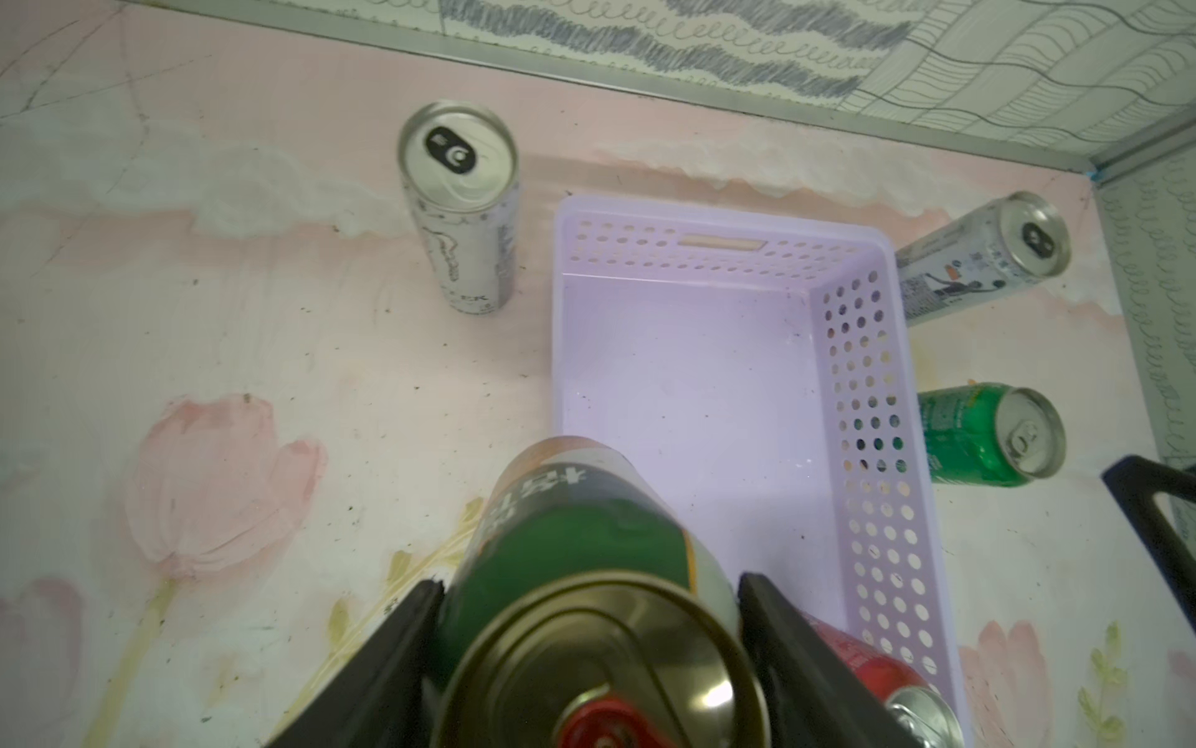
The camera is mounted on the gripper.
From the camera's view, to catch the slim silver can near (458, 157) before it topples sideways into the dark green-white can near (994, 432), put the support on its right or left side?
Right
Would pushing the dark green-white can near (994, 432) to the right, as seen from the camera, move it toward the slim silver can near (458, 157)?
No
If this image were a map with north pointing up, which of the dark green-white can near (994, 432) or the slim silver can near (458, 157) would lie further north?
The slim silver can
